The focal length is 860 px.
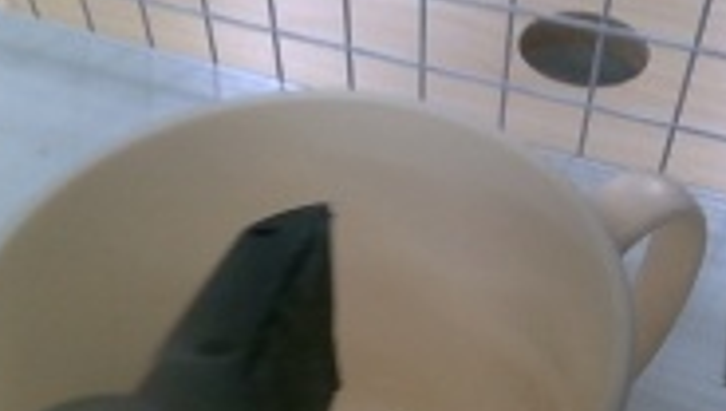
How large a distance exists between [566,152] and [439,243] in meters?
0.134

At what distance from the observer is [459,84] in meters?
0.302

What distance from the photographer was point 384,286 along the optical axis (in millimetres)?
161

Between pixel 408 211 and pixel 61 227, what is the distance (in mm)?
54

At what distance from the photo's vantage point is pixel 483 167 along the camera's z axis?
13.3 cm

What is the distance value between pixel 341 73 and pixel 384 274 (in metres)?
0.166

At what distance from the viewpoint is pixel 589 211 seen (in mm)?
118

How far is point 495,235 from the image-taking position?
0.139 meters

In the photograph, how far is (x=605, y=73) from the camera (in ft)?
1.020

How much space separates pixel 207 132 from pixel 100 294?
0.030 meters

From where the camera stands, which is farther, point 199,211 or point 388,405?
point 388,405

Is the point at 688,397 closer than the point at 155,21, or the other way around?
the point at 688,397

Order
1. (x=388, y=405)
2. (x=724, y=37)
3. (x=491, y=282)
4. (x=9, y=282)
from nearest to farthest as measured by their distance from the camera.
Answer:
(x=9, y=282), (x=491, y=282), (x=388, y=405), (x=724, y=37)

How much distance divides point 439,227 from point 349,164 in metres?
0.019

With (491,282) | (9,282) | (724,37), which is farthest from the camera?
(724,37)

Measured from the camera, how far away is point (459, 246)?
14.6 cm

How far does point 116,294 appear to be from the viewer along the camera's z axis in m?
0.128

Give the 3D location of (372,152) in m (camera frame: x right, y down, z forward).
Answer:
(0.002, -0.009, 0.142)

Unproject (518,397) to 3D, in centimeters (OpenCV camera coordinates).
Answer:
(2.9, 3.6, 15.7)

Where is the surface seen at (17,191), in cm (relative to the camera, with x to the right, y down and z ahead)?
(-9.9, -0.4, 26.1)

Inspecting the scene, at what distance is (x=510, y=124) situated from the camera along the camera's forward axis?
0.283 meters

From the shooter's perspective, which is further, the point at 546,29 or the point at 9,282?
the point at 546,29
